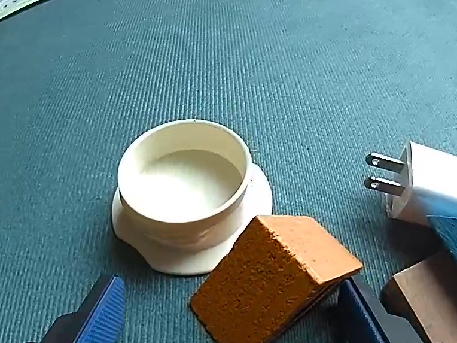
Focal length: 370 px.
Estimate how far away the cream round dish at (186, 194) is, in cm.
14.2
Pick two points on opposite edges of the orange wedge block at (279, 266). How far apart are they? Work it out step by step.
Actual span ~ 5.1 cm
Edge pixels: (204, 327), (325, 230)
Span in the image = sqrt((325 - 204)**2 + (327 - 230)**2) = 155 px
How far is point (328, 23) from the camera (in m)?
0.246
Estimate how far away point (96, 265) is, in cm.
13.4
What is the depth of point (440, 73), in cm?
20.8
